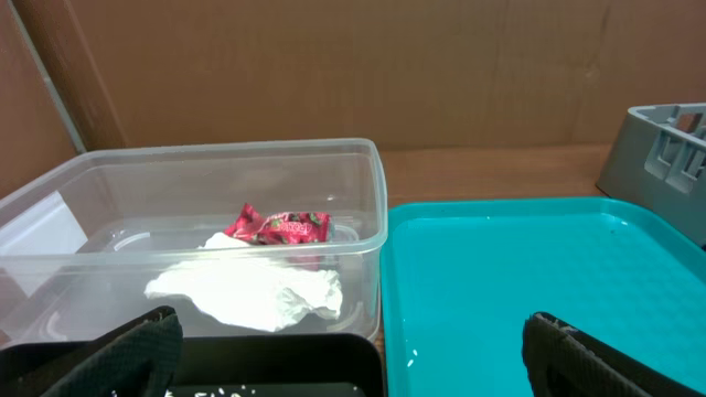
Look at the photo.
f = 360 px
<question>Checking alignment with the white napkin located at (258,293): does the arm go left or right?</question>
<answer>Left, judging by the image.</answer>
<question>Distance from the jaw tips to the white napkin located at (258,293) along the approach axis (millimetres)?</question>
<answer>152 mm from the fingertips.</answer>
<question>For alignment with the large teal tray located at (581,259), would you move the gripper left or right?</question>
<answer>Right, no doubt.</answer>
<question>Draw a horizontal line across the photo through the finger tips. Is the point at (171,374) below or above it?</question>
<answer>In the photo, the point at (171,374) is below the finger tips.</answer>
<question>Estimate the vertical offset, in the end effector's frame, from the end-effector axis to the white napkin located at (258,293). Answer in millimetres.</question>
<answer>The TCP, moving up or down in the end effector's frame to center on the white napkin located at (258,293), needs to go 121 mm down.</answer>
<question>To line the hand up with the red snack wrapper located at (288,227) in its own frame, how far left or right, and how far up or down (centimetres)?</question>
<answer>Move the gripper 6.1 cm to the left and 9.7 cm down.</answer>
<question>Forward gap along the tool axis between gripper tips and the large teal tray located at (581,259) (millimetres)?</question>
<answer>Something like 220 mm.</answer>
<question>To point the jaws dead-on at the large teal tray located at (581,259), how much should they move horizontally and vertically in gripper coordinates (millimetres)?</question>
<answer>To center the large teal tray located at (581,259) on the tool axis, the gripper moves 226 mm to the right and 137 mm down.</answer>
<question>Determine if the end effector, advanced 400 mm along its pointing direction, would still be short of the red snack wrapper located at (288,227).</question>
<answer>Nope.</answer>
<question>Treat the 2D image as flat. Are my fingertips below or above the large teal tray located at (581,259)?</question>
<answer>In the 2D image, the fingertips are below the large teal tray located at (581,259).</answer>
